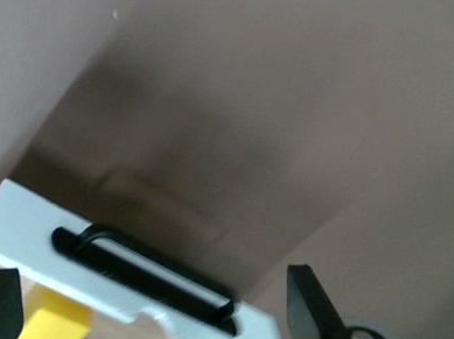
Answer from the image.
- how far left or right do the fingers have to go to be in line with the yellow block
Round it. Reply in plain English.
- Laterally, the yellow block lies away from the gripper tips by 10 cm left.
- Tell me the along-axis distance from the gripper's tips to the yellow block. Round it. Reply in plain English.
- Counting only the direction the gripper points, the yellow block is ahead of the jaw tips by 21 cm.
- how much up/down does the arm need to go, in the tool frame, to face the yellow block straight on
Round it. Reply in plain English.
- In the eye-in-hand camera, the up/down gap between the gripper's aim and the yellow block is 15 cm down.
